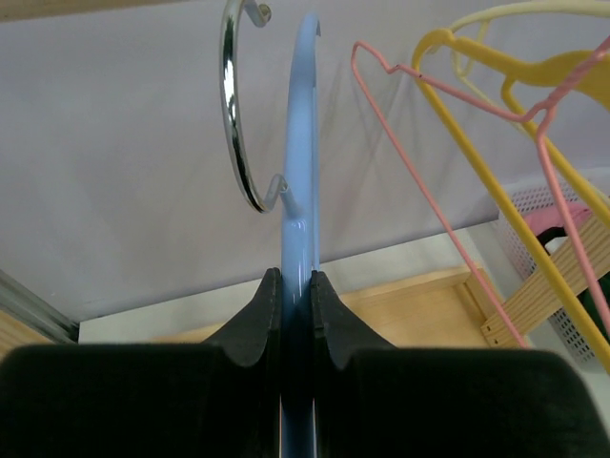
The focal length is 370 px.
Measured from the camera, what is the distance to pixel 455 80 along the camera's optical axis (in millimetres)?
442

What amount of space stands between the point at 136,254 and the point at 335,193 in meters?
0.300

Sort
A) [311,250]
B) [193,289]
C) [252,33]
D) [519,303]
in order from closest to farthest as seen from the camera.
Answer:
1. [311,250]
2. [252,33]
3. [519,303]
4. [193,289]

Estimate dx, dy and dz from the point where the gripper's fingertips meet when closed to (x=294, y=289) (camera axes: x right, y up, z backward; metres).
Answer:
(-0.002, 0.000, 0.023)

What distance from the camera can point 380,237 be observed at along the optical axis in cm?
68.4

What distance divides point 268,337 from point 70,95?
1.162 feet

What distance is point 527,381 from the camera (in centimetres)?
3.2

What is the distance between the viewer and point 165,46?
0.321 meters

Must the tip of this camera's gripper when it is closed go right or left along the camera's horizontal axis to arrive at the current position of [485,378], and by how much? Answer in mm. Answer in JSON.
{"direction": "right", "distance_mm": 18}

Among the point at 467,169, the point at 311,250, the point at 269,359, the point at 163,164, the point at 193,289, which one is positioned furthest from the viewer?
the point at 193,289

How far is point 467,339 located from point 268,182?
1.322 feet

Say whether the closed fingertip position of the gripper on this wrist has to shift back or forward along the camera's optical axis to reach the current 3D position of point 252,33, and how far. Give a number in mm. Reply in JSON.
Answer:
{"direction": "forward", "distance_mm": 184}

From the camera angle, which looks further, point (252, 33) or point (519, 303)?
point (519, 303)

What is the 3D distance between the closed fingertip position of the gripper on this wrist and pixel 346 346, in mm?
74

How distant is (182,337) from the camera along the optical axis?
557 millimetres

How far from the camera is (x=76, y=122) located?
0.352 metres

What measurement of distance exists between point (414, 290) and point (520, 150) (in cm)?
28.3

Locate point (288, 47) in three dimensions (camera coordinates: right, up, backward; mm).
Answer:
(-17, 176, -352)

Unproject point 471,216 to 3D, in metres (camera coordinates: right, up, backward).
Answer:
(0.319, 0.032, -0.717)

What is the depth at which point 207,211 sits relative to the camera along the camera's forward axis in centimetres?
49.9

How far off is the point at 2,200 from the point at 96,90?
0.180 meters

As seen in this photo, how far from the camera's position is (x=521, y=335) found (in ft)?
1.691

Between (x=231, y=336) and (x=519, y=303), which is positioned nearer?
(x=231, y=336)

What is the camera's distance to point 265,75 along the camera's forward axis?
0.369 m

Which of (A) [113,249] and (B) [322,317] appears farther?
(A) [113,249]

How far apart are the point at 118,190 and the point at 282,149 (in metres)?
0.198

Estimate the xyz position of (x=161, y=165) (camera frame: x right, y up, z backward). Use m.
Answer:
(-0.164, 0.076, -0.420)
